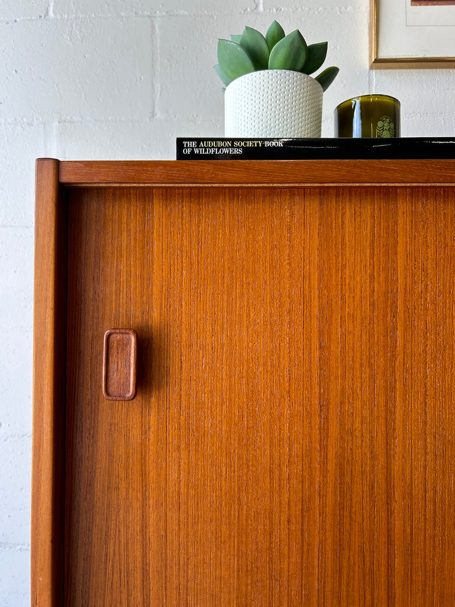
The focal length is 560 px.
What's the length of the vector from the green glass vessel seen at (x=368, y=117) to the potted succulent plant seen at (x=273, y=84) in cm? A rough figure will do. 13
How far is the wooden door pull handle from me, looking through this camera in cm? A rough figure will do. 61
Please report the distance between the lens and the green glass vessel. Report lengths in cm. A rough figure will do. 72
